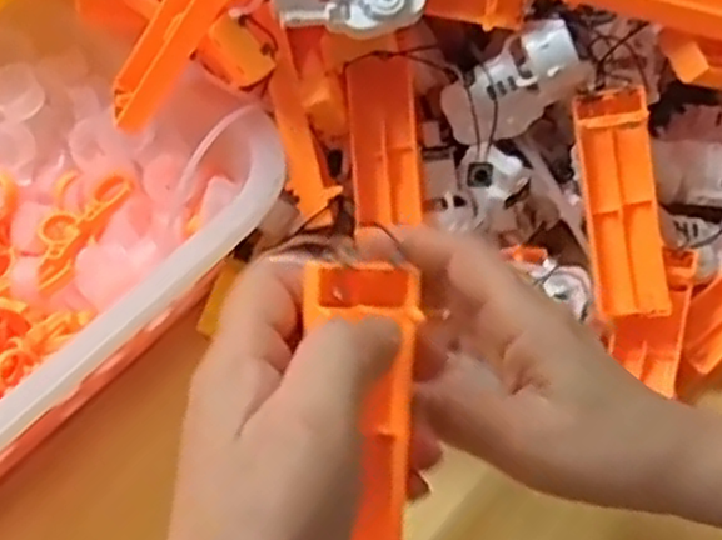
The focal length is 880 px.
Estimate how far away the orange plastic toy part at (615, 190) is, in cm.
42.0
